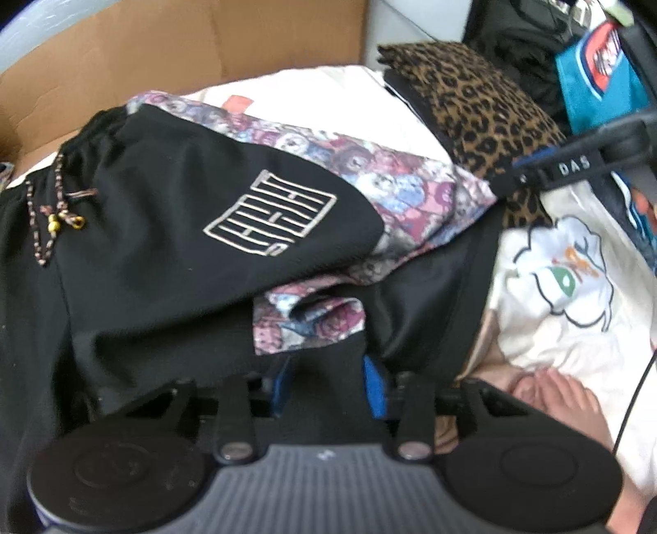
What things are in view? There are black clothes with a white printed logo, a teddy-bear print cloth, leopard-print fabric, white fabric, a beaded cord, a cardboard box, a hand and a black gripper.
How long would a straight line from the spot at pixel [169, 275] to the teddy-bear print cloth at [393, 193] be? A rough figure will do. 7 inches.
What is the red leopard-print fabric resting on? The leopard-print fabric is brown and black, not red, and it rests on the pile of clothes.
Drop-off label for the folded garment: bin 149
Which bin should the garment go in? Bin 149
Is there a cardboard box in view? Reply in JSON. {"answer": "yes"}
